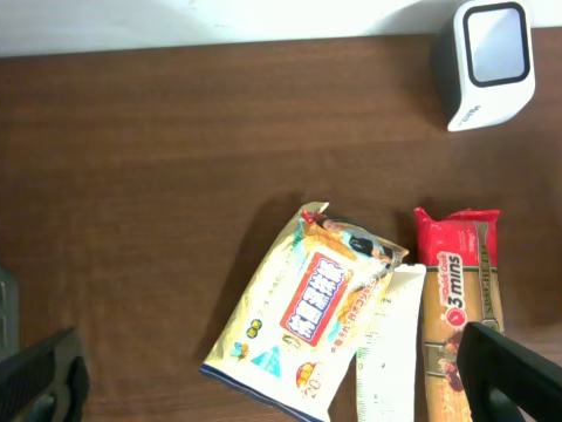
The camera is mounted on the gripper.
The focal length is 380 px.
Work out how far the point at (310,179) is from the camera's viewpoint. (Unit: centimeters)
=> From the viewpoint of this photo, the point at (310,179) is 45 centimeters away.
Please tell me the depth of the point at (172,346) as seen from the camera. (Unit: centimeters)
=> From the lens, the point at (172,346) is about 39 centimeters away.
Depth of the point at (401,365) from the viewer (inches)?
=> The point at (401,365) is at a depth of 15 inches.
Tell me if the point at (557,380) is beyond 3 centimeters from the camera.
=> yes
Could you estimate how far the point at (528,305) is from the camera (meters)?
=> From the lens, the point at (528,305) is about 0.43 meters away.
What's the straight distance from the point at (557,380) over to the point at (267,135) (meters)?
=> The Euclidean distance from the point at (557,380) to the point at (267,135) measures 0.41 meters.
